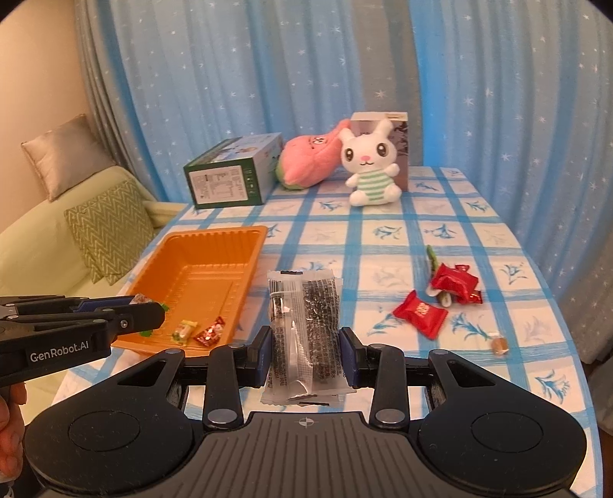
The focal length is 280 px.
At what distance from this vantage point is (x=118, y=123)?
1.16 m

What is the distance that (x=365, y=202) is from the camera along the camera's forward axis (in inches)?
24.05

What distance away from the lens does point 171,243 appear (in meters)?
0.52

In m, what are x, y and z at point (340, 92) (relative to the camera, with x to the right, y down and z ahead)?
(0.115, -0.561, 0.807)

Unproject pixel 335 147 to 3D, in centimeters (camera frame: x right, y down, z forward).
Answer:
(7.5, -28.9, 66.1)

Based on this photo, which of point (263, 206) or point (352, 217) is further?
point (263, 206)

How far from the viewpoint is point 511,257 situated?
1.416 feet

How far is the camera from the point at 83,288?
1102mm

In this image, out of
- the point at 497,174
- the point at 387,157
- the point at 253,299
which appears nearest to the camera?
the point at 253,299

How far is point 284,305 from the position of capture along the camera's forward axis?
0.487ft

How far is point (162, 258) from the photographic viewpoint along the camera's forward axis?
0.49 meters

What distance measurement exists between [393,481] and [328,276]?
12.9cm

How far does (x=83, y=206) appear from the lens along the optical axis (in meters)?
1.02

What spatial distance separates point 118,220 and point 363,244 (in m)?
1.16

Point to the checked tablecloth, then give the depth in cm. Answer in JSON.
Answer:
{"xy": [383, 237], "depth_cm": 53.0}

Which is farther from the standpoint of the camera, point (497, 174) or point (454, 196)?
point (497, 174)

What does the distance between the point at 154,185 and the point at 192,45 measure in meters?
0.82

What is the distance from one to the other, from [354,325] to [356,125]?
1.531 ft
